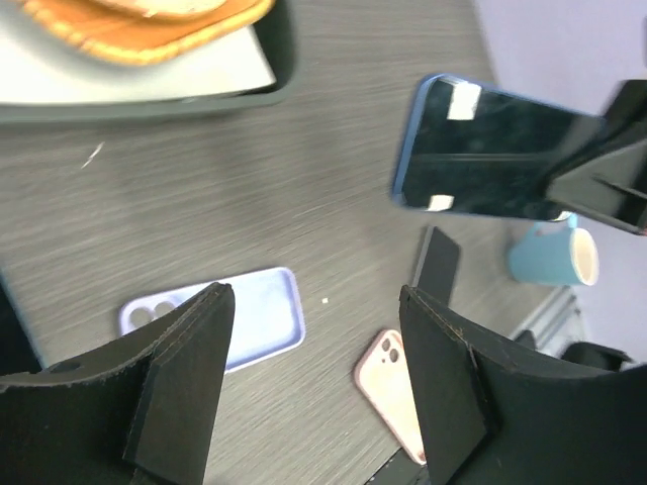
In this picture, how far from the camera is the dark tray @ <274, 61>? 35.1 cm, roughly.
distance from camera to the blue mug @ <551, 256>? Approximately 57.3 cm.
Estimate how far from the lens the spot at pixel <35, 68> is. 24.5 cm, roughly.
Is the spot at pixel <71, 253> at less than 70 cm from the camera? yes
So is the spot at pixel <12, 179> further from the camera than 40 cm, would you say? no
